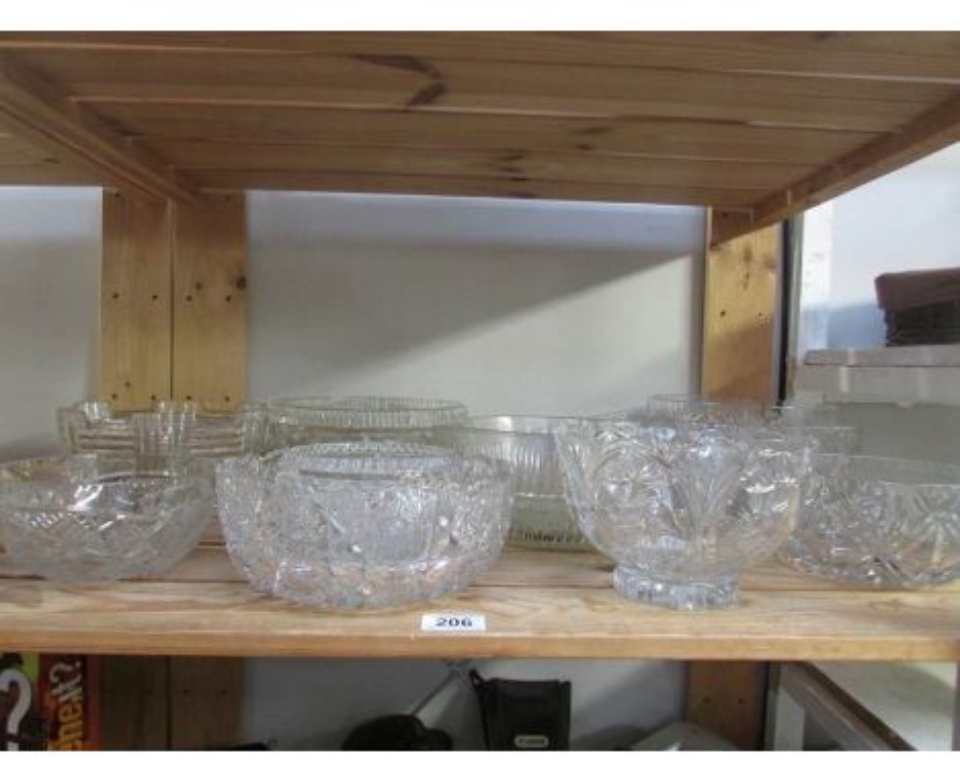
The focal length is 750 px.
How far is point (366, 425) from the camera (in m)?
0.780
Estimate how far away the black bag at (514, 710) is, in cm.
99.4
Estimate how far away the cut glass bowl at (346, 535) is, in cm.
54.4
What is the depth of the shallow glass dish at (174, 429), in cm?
80.6
